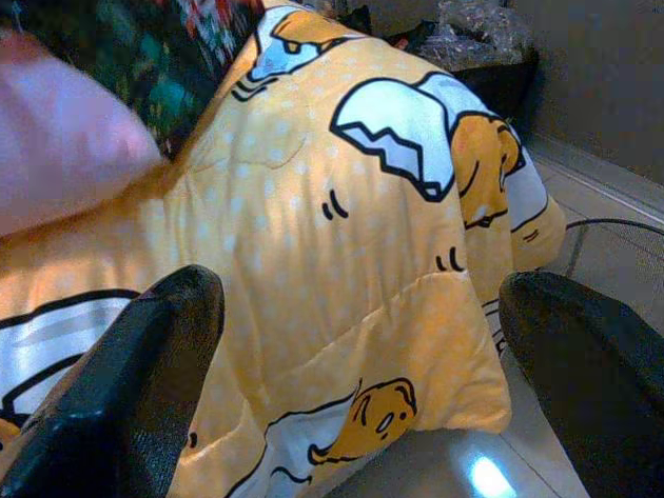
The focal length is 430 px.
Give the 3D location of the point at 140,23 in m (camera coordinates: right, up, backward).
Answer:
(-0.148, 0.174, -0.328)

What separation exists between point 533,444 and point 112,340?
2.783 ft

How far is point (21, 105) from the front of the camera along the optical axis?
257 mm

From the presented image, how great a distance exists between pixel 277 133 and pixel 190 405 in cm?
30.0

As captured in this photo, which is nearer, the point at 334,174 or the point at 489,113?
the point at 334,174

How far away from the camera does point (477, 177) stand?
0.414 metres

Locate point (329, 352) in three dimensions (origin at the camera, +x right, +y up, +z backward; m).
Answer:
(-0.003, -0.094, -0.392)

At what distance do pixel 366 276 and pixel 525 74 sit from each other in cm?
89.9

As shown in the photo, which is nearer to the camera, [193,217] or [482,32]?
[193,217]

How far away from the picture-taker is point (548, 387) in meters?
0.088

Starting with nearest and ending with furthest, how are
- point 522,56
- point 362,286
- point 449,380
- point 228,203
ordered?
1. point 228,203
2. point 362,286
3. point 449,380
4. point 522,56

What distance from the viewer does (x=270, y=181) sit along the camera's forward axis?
1.100ft

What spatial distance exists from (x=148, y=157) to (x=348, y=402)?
29.5cm

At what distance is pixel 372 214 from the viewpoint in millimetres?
355

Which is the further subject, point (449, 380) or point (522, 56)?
point (522, 56)

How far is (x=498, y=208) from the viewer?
45.7cm

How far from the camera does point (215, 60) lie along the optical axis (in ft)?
1.296

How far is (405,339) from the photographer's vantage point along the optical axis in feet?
1.476

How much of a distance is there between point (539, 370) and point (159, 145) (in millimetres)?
320

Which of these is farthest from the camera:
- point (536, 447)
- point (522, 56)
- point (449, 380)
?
point (522, 56)

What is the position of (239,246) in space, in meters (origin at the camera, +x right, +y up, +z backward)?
(-0.069, 0.002, -0.318)

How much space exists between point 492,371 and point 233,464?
0.935ft

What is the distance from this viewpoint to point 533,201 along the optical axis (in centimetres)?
51.2
